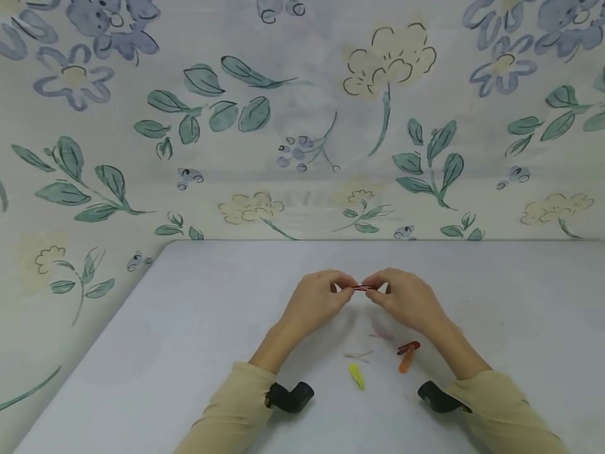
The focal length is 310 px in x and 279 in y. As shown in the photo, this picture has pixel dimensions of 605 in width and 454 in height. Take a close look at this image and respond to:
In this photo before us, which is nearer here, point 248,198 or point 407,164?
point 407,164

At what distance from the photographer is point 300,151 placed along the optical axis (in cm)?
54.4

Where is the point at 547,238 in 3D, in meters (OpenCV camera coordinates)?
(0.534, 0.027, 0.608)

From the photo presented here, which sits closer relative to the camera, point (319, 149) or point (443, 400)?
point (443, 400)

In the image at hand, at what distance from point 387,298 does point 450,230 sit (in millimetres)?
307

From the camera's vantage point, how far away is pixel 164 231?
0.69 metres

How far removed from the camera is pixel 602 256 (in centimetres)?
53.9

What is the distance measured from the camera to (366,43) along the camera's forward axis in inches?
16.38

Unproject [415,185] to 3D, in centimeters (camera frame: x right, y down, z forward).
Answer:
(21.8, -8.9, 56.8)

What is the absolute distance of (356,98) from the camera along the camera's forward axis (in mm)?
467

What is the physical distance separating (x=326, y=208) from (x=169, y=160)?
0.30m

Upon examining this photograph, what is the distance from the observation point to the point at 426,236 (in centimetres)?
66.0

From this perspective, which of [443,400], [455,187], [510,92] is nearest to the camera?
[443,400]

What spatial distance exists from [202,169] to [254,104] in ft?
0.59

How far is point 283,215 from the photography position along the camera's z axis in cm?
65.6

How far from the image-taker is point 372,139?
50.6 cm

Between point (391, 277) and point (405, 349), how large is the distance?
13.5 cm

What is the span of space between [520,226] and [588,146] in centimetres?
20.8

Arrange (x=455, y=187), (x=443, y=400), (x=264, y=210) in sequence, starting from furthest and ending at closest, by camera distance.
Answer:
1. (x=264, y=210)
2. (x=455, y=187)
3. (x=443, y=400)

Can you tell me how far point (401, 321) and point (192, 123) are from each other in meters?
0.47

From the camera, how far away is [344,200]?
60.5cm

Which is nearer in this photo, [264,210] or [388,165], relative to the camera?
[388,165]

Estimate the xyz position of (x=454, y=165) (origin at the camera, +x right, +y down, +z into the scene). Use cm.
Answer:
(27.6, -12.4, 52.6)
